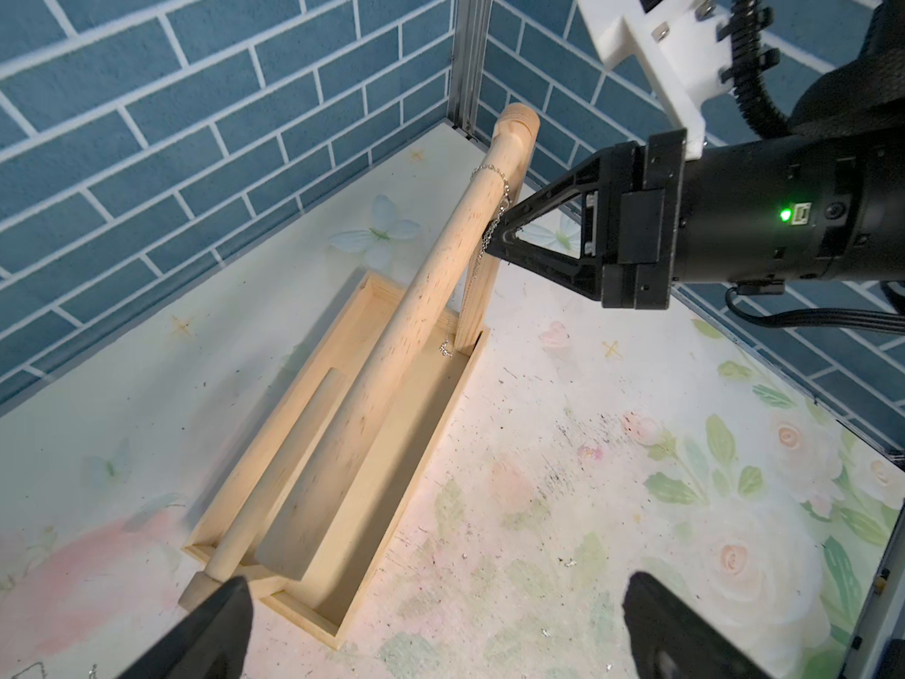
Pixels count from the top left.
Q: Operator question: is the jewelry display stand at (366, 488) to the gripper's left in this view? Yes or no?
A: yes
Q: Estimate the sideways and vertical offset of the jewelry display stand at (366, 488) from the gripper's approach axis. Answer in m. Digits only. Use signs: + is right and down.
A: (-0.069, 0.181)
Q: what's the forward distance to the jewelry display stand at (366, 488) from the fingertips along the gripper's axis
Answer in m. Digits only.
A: 0.217
